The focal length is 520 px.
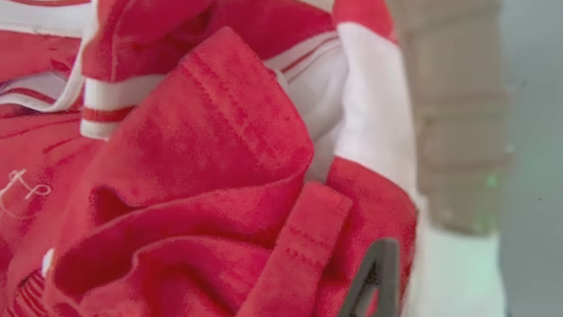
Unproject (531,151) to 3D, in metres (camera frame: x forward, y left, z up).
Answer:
(0.210, -0.107, 0.005)

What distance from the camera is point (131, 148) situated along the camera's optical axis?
176 mm

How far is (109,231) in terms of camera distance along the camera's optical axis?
0.557ft

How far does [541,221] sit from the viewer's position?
0.696ft

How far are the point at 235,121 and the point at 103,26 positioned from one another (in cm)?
5.1

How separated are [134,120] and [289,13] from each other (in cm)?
6.2

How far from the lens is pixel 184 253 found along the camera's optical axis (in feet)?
0.532

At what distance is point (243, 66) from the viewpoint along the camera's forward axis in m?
0.175

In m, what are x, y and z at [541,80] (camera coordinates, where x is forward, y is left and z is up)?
(0.206, -0.109, 0.035)

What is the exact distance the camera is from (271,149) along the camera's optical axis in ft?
0.557

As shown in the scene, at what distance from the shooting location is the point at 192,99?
6.95 inches

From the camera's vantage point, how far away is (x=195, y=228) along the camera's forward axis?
16.6 centimetres

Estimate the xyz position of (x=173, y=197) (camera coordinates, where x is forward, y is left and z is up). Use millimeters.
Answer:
(173, 33, -13)

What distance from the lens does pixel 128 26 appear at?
187 mm
